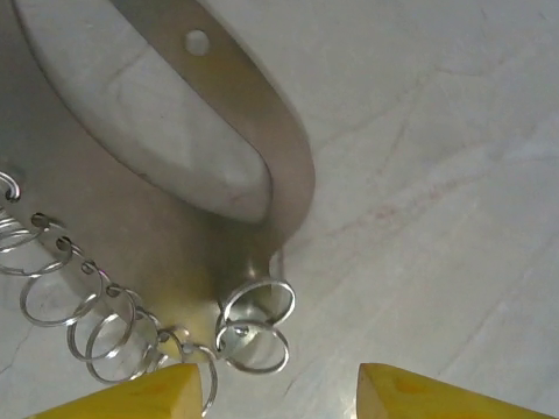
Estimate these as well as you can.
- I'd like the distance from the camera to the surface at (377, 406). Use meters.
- Roughly 0.08 m from the viewpoint.
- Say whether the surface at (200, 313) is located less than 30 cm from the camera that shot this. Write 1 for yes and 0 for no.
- 1
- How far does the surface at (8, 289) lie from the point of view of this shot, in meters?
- Estimated at 0.14 m.
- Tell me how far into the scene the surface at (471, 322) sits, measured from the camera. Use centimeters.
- 15 cm or so.
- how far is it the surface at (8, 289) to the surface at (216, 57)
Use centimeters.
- ~9 cm
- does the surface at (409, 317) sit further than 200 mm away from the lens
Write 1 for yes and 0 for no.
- 0
